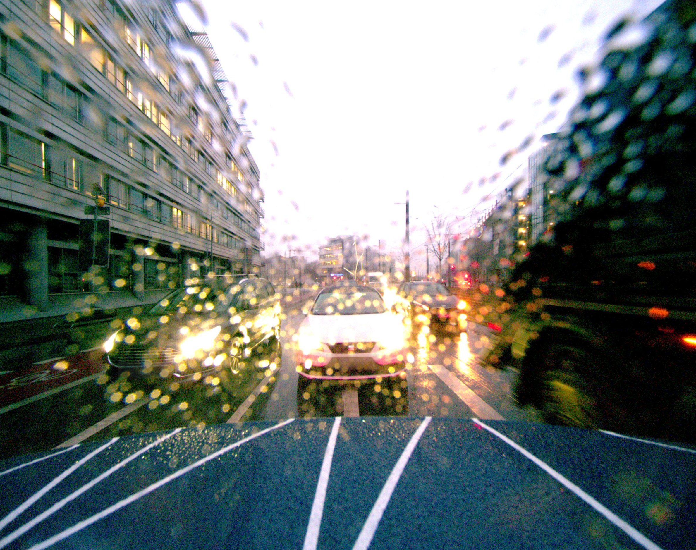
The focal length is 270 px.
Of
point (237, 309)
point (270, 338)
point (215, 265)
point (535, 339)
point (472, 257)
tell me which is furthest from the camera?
point (472, 257)

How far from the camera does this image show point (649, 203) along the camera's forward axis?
1.85 metres

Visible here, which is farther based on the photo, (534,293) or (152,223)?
(152,223)

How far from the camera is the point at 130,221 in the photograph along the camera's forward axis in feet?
49.4

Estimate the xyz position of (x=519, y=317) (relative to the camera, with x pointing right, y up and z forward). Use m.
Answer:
(1.66, -0.42, 2.65)

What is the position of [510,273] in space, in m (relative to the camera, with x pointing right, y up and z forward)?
(1.68, 0.01, 2.83)

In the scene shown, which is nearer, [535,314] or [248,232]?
[535,314]

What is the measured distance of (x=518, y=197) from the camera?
3.11 m

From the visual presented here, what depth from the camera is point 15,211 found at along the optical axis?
9411 mm

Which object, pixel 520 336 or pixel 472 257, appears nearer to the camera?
pixel 520 336

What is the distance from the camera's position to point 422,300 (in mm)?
9066

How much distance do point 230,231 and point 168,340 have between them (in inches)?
1250

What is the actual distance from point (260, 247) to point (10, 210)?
3945cm

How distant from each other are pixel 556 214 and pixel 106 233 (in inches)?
557

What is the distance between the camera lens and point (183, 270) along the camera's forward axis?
22250mm

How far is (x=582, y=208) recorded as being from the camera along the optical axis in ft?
6.61

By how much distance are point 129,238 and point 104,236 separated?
5.88m

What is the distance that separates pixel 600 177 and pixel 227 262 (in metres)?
36.8

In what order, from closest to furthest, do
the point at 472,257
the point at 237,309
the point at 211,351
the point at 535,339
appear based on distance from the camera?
the point at 535,339 → the point at 211,351 → the point at 237,309 → the point at 472,257

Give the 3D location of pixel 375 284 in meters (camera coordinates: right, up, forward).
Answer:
(2.44, -0.92, 24.71)

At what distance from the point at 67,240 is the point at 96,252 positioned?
4162 millimetres

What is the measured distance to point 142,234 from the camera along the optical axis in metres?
16.0

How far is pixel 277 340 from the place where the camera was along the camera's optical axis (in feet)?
23.4
